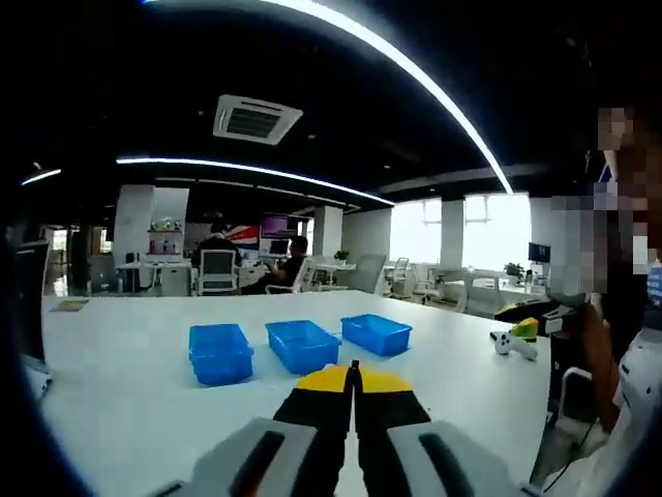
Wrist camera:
<question>distance camera point column 441, row 99
No need to be exact.</question>
<answer>Approximately 1.5 m</answer>
<question>As seen in the photo, which lies farther from the camera: point column 390, row 213 or point column 249, row 263?</question>
<answer>Point column 390, row 213</answer>
<question>How far does point column 393, row 367 sit from point column 206, row 161? No need to be exact.</question>
<answer>Approximately 4.0 m</answer>
